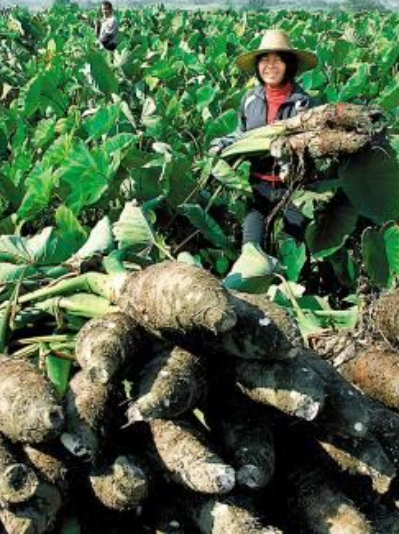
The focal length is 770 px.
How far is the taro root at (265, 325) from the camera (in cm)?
199.8
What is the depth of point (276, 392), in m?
2.002
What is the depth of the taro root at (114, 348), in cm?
200.6
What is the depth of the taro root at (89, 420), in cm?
193.8
